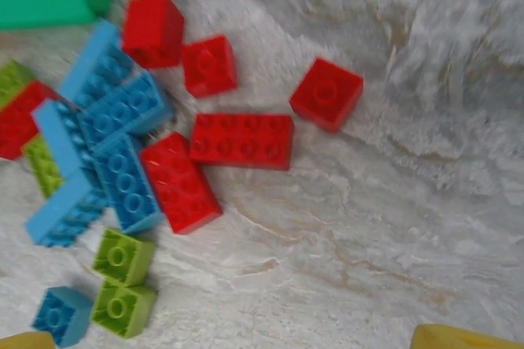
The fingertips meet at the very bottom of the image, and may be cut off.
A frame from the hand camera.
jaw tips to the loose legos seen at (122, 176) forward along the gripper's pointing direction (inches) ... 6.5
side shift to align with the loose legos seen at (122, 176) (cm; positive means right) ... -7.4
